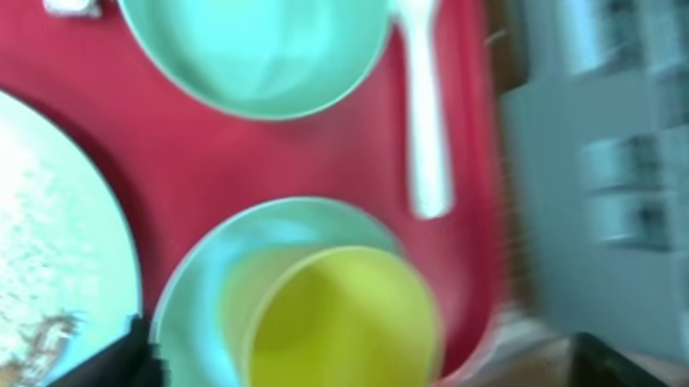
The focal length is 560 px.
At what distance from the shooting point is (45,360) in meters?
0.23

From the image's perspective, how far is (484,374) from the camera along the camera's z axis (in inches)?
13.52

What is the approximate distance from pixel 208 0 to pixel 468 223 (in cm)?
18.8

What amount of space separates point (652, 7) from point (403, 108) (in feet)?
0.43

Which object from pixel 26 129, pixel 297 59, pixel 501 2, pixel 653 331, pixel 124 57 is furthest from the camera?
pixel 501 2

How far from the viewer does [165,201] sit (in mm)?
256

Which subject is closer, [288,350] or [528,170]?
[288,350]

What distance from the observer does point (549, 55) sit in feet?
1.02

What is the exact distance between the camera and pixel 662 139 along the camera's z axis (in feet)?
0.88

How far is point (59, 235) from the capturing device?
0.762 feet

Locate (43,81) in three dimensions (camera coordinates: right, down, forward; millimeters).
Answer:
(-125, -47, 233)

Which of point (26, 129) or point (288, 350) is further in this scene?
point (288, 350)

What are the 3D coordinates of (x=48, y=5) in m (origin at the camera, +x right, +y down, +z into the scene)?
(-0.118, -0.075, 0.221)

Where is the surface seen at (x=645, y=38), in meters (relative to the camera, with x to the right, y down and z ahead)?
(0.148, -0.076, 0.263)

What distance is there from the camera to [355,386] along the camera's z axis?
23.2 cm

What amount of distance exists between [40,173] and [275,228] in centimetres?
10.4

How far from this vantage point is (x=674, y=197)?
0.27 m

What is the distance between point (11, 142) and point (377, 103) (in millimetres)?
172

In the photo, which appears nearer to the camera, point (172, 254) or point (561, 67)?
point (172, 254)

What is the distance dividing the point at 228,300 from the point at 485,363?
0.18 m

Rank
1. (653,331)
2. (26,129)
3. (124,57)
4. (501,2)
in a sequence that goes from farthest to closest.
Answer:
(501,2)
(653,331)
(124,57)
(26,129)

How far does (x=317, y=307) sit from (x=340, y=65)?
114 mm

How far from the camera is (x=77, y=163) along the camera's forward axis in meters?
0.23
